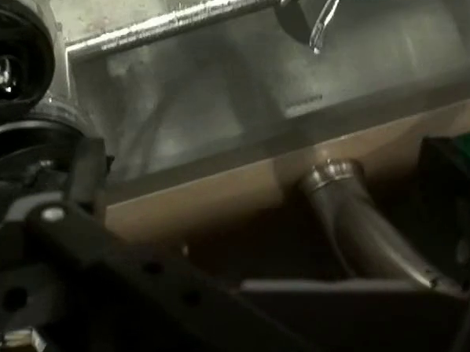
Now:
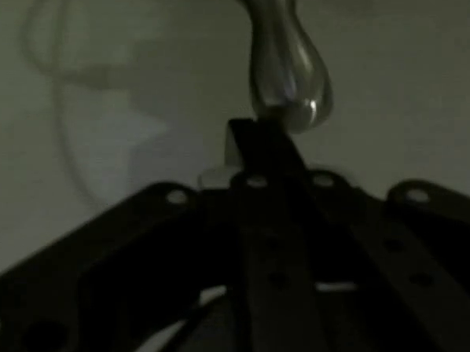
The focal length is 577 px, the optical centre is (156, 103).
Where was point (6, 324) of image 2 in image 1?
on the gripper
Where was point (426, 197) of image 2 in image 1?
on the gripper
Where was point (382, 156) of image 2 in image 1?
out of view
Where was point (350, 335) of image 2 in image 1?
on the gripper
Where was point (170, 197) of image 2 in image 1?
on the gripper
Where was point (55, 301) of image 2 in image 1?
on the gripper
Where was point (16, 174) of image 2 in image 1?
out of view
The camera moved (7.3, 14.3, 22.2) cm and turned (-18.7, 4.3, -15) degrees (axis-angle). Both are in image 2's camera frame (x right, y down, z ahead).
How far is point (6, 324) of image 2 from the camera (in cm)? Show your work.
Match in image 1: it moves with the camera, so can't triangulate
Depth by eye ~ 8.6 cm
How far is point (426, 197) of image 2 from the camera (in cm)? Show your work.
Match in image 1: it moves with the camera, so can't triangulate
Depth by eye ~ 11.8 cm
